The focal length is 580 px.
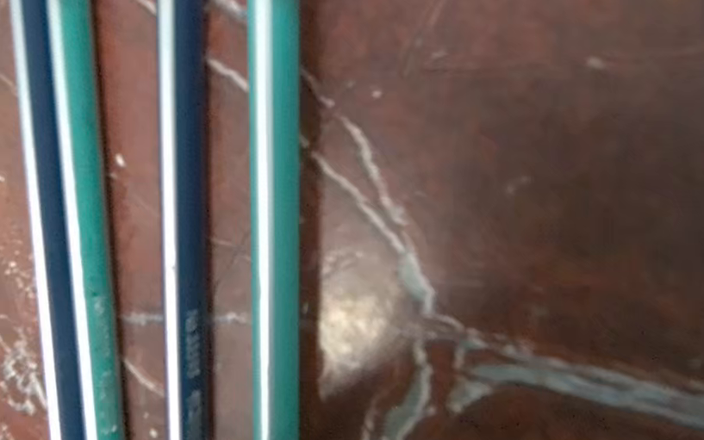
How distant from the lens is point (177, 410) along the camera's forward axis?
100 mm

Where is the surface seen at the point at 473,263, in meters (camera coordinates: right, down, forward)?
(0.016, 0.005, 0.085)

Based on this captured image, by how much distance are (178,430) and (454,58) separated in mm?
73

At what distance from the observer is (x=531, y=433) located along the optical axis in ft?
0.287

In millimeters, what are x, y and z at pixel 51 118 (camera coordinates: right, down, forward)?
(-54, -17, 97)

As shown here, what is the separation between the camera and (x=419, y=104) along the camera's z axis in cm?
8.2

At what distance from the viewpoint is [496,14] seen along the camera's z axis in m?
0.077

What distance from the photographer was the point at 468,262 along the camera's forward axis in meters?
0.085

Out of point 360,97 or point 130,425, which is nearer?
point 360,97

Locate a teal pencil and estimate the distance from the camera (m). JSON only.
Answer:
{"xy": [272, 69], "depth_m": 0.083}

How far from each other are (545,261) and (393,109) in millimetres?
28

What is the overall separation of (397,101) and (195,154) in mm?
34

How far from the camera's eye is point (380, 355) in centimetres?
9.2

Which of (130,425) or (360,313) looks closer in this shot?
(360,313)

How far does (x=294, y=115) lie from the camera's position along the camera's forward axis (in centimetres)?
8.6

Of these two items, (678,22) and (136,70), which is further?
(136,70)

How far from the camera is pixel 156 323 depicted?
105 mm

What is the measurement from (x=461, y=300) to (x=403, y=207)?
0.015 m
